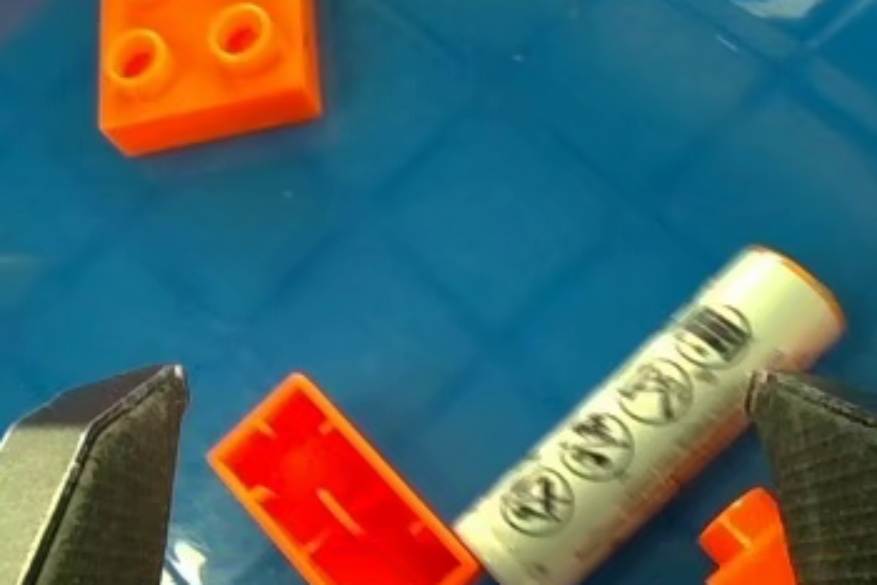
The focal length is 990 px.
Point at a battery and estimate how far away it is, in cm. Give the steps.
Location: (670, 406)
Opposite edges: (493, 574), (810, 276)
Apparent size = sqrt((810 - 493)^2 + (574 - 276)^2) = 435 px
Actual size: about 4.9 cm
Distance = focal length * actual size / apparent size = 990 * 4.9 / 435 = 11.2 cm
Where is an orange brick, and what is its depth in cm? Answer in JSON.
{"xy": [208, 31], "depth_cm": 14.3}
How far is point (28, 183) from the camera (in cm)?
15.3
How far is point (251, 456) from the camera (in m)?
0.119
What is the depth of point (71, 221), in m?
0.149
